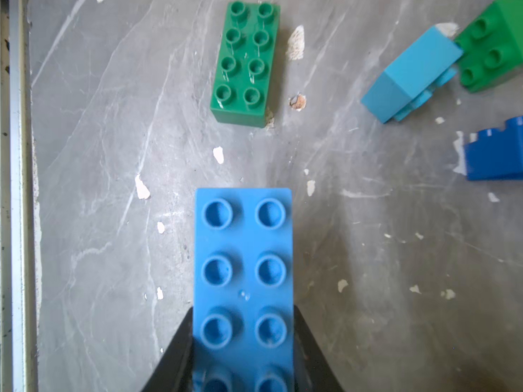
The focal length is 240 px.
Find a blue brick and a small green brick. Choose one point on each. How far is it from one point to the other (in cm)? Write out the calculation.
Blue brick: pixel (244, 221), depth: about 7.2 cm
Small green brick: pixel (251, 21), depth: about 14.4 cm
Gap across the image: about 10.2 cm
Depth gap = 14.4 - 7.2 = 7.2 cm
Total distance = sqrt(gap across the image^2 + depth gap^2) = sqrt(10.2^2 + 7.2^2) = 12.5 cm
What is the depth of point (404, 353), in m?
0.132
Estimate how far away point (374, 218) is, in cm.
14.2
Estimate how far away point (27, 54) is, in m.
0.186
